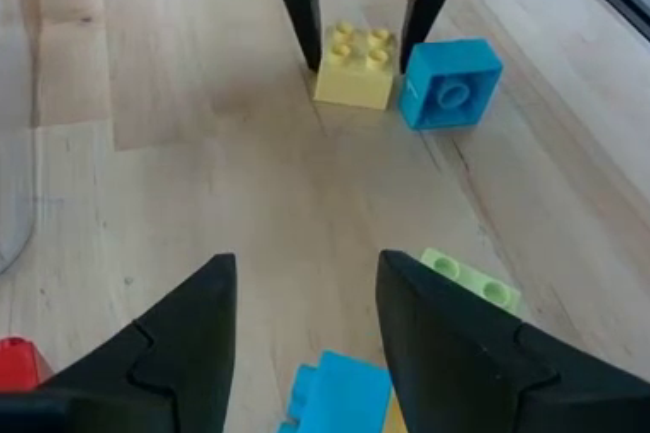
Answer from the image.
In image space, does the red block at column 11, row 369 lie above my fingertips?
no
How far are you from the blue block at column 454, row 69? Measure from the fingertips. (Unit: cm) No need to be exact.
14 cm
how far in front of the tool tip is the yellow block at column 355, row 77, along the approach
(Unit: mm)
140 mm
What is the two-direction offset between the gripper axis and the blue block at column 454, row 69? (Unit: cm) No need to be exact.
right: 7 cm / up: 2 cm
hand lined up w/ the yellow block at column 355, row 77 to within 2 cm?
no
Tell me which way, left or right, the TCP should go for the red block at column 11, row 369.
left
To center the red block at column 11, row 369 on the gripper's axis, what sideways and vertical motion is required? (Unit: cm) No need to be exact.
left: 7 cm / down: 4 cm
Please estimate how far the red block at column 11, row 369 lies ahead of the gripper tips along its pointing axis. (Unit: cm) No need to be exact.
2 cm
